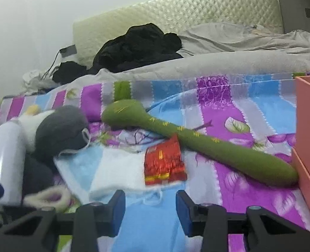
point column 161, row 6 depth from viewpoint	1.73 m
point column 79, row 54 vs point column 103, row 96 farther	point column 79, row 54
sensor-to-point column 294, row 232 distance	0.07 m
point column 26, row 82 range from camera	1.68 m
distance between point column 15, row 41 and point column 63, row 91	1.50 m
